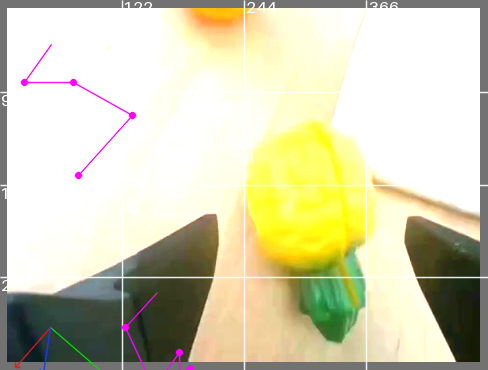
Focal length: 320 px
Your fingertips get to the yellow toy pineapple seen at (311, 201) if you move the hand 0.001 m to the right, 0.012 m up and 0.002 m forward.
